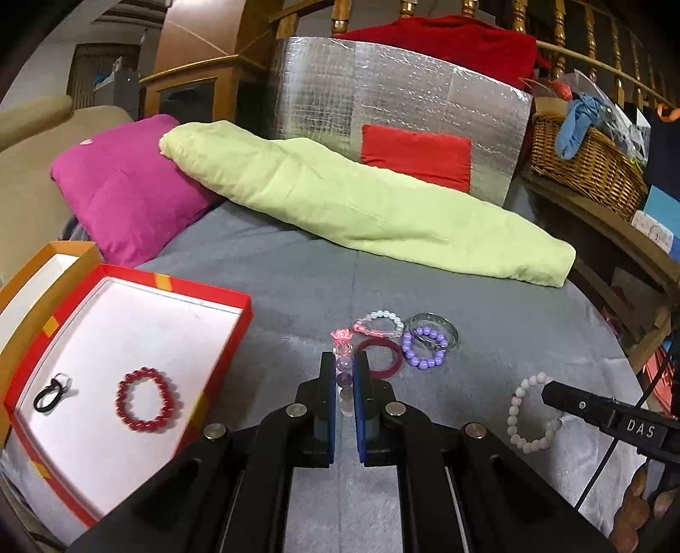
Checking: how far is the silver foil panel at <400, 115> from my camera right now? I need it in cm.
77.1 centimetres.
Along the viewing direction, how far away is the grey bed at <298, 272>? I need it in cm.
35.3 centimetres.
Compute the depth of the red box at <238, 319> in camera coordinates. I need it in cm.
22.0 centimetres.
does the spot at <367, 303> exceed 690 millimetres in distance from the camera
No.
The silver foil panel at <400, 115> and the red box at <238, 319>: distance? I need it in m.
0.916 metres.
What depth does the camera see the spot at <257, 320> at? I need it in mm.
271 millimetres.
